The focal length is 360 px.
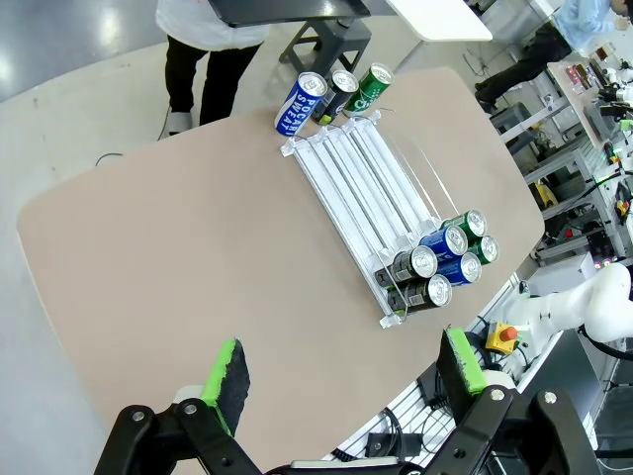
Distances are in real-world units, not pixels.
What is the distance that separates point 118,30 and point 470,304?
204.4 centimetres

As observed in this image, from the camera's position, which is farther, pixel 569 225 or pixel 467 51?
pixel 467 51

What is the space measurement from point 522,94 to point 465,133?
9.485 feet

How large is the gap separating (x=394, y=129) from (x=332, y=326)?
0.466m

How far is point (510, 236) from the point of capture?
2.847 feet

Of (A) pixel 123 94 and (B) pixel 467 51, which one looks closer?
(A) pixel 123 94

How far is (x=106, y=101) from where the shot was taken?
1.380 meters

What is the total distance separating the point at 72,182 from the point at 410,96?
0.781m

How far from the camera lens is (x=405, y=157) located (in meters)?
0.768

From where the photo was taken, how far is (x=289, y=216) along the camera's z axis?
61.4 centimetres

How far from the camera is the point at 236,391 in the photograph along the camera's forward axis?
0.125 metres

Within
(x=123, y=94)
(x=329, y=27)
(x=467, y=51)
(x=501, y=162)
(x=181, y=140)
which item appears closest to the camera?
(x=181, y=140)

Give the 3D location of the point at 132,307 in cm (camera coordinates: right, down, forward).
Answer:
(-26.9, 9.6, 47.3)

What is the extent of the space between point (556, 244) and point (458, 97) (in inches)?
75.11

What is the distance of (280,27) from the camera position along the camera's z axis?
1.937m

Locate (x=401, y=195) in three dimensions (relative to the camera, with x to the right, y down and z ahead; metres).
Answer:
(0.177, -0.096, 0.725)

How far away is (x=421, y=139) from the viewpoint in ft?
2.664

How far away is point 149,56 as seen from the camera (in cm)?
152.7

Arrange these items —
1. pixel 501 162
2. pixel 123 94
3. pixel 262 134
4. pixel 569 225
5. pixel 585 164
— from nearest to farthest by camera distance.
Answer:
pixel 262 134 → pixel 501 162 → pixel 123 94 → pixel 585 164 → pixel 569 225

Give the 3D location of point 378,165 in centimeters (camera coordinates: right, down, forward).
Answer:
(12.9, -15.7, 72.1)

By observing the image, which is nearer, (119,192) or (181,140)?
(119,192)

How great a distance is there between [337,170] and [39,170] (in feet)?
4.355

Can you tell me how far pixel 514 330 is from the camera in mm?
838
